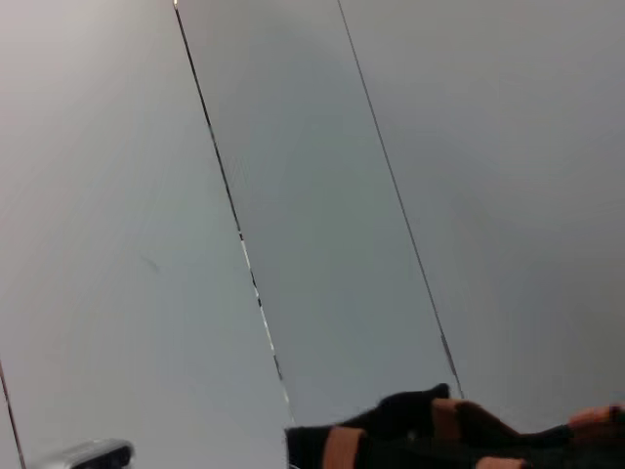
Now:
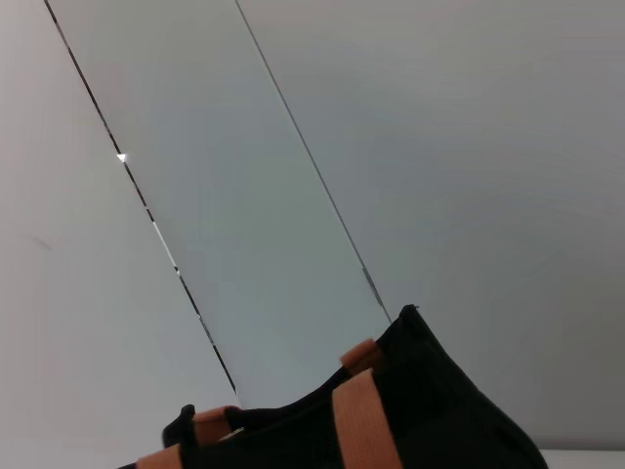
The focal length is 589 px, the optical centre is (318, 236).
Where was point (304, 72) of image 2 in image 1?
[415, 153]
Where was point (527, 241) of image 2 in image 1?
[607, 338]
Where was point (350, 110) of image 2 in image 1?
[452, 193]
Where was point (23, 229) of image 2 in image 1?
[141, 251]
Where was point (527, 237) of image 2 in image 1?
[607, 335]
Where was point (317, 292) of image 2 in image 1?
[395, 351]
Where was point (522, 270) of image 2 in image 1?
[599, 364]
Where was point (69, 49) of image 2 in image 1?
[203, 100]
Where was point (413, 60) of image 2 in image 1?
[519, 159]
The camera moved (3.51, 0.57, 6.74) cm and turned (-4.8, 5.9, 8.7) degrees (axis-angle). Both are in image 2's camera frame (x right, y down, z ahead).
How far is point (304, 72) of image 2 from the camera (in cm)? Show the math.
In image 1: (415, 153)
Lens distortion: small
Without the rotation = (415, 153) rotated by (4.8, -5.9, -8.7) degrees = (337, 94)
Disparity in x = 337 - 304 = 33 px
Pixels from centre = 337 - 318 = 19 px
Depth = (focal length * move right - pixels from centre * move ahead) / disparity = (589 * 3.51 - 19 * 6.74) / 33 = (2067.39 - 128.06) / 33 = 1939.33 / 33 = 58.8 cm
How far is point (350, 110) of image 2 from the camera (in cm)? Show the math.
In image 1: (452, 193)
Lens distortion: small
Without the rotation = (452, 193) rotated by (4.8, -5.9, -8.7) degrees = (379, 129)
Disparity in x = 379 - 350 = 29 px
Pixels from centre = 379 - 318 = 61 px
Depth = (focal length * move right - pixels from centre * move ahead) / disparity = (589 * 3.51 - 61 * 6.74) / 29 = (2067.39 - 411.14) / 29 = 1656.25 / 29 = 57.1 cm
